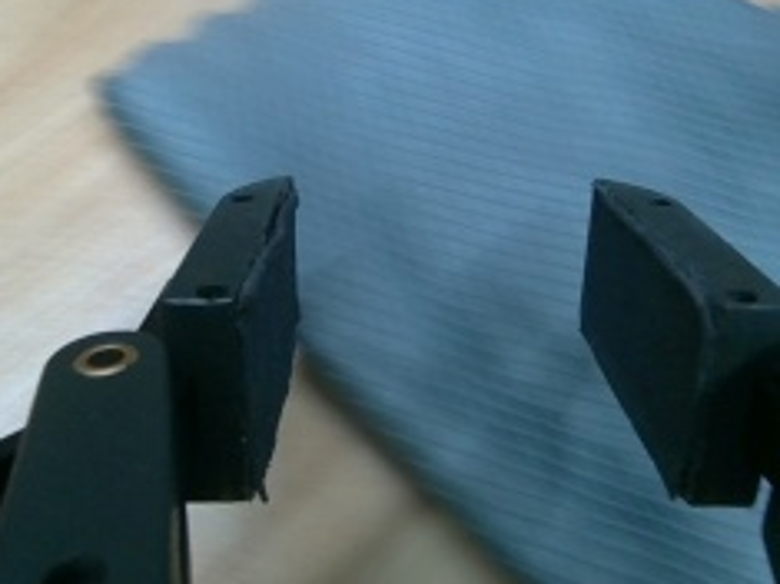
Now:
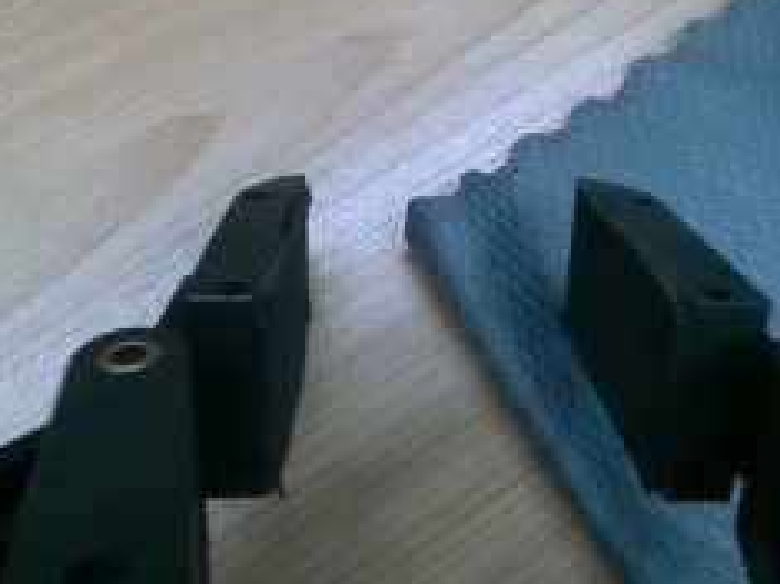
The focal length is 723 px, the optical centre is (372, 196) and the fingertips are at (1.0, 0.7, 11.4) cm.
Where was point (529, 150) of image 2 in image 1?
[216, 26]
